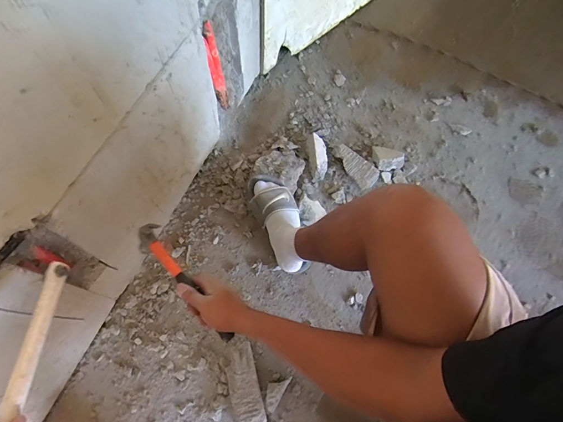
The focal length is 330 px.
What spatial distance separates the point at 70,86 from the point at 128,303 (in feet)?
1.700

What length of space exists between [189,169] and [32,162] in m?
0.433

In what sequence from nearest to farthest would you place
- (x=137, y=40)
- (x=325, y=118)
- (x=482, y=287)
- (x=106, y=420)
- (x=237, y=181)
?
(x=482, y=287), (x=137, y=40), (x=106, y=420), (x=237, y=181), (x=325, y=118)

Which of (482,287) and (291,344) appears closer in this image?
(482,287)

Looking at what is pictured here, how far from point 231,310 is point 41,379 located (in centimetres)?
43.6

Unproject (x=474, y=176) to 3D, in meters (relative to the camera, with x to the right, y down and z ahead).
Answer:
(0.529, -0.094, 0.931)

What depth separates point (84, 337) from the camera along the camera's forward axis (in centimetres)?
66.3

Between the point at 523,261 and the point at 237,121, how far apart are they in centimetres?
83.8

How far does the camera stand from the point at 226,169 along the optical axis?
0.890 metres

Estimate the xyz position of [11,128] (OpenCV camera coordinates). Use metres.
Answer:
(-0.305, -0.094, 0.356)

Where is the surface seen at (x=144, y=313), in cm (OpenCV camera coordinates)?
(-32.0, 23.7, 74.7)

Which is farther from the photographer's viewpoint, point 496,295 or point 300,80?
point 300,80

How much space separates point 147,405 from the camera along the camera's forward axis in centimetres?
68.0

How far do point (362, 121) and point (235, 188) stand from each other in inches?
17.20

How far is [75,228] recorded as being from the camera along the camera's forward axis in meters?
0.520

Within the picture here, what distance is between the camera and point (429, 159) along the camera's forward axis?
950mm

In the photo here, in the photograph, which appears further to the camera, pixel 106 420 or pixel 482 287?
pixel 106 420

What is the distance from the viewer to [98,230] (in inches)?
22.91

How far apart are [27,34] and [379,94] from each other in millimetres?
917

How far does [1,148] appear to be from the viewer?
35.3cm

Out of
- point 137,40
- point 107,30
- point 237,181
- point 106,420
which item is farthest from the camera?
point 237,181

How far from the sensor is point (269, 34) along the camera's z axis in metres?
0.910

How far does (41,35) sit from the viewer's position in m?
0.348
